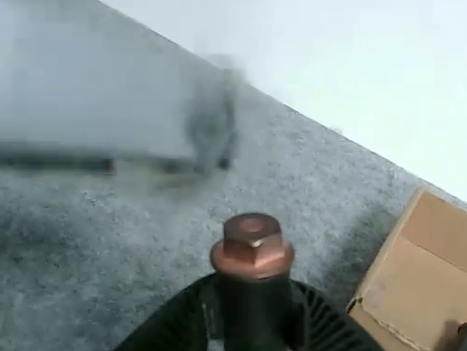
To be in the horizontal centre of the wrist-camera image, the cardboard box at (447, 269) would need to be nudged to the left.
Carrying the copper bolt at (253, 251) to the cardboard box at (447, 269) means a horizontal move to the right in the frame.
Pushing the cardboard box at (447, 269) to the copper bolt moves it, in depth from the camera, closer
